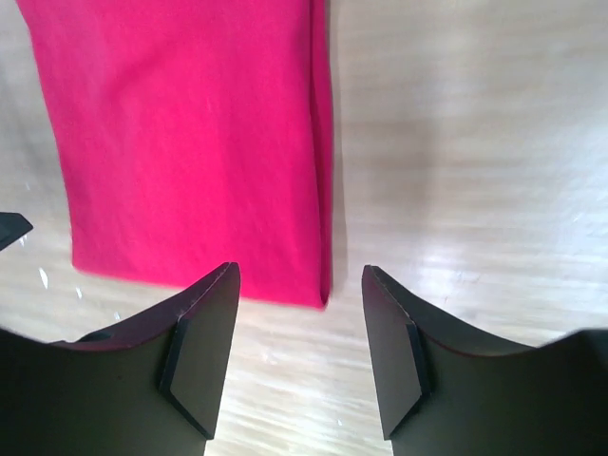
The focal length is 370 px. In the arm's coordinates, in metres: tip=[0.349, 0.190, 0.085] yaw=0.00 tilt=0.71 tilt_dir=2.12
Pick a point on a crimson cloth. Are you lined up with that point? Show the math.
Crimson cloth: at (188, 106)
Where the gripper would land if it went straight down: (351, 228)
Offset right in the picture ≈ -0.097 m
Offset up in the picture ≈ 0.067 m
Picture right, in the arm's axes = (cos(yaw), sin(yaw)) = (cos(0.00), sin(0.00)) = (1.000, 0.000)
Picture up, in the arm's axes = (-sin(yaw), cos(yaw)) = (0.000, 1.000)
Move = offset right × picture right + offset up × picture up = -0.097 × (1.000, 0.000) + 0.067 × (0.000, 1.000) = (-0.097, 0.067) m
Goal = tip + move = (0.349, 0.190) + (-0.097, 0.067) = (0.252, 0.257) m
Distance to move = √((-0.097)² + 0.067²) = 0.118 m
Lined up (within 0.02 m)? 0.118 ≥ 0.02, so no
